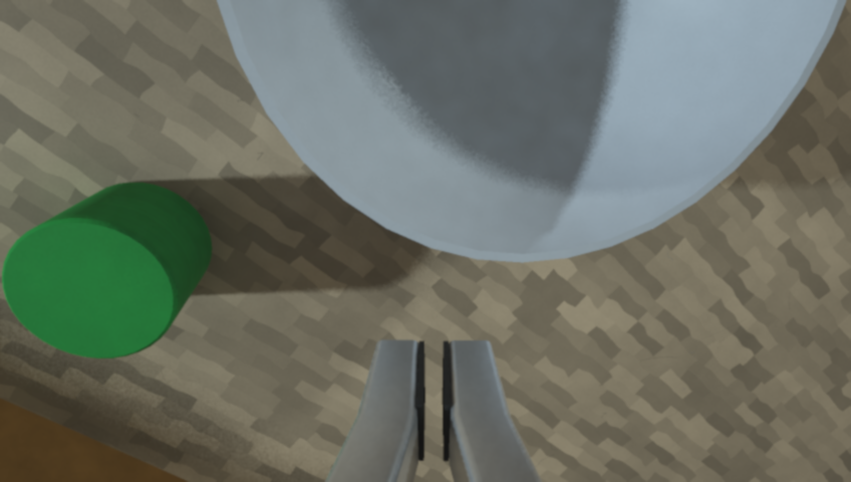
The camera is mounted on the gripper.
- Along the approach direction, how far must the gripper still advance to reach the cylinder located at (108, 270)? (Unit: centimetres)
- 5.2 cm.
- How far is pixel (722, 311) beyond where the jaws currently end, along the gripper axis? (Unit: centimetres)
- 12.9 cm.
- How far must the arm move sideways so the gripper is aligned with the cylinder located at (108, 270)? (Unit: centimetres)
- 11.0 cm left.
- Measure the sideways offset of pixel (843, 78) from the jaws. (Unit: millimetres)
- 197 mm right.
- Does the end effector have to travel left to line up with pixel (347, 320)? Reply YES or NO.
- YES.
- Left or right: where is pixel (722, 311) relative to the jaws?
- Right.
